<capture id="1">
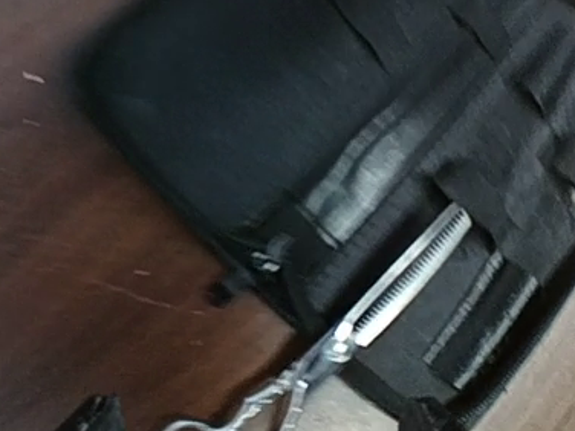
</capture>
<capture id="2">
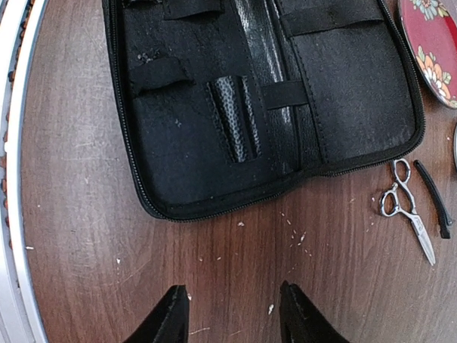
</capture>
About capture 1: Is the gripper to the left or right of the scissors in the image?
left
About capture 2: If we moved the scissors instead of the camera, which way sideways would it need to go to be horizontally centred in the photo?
left
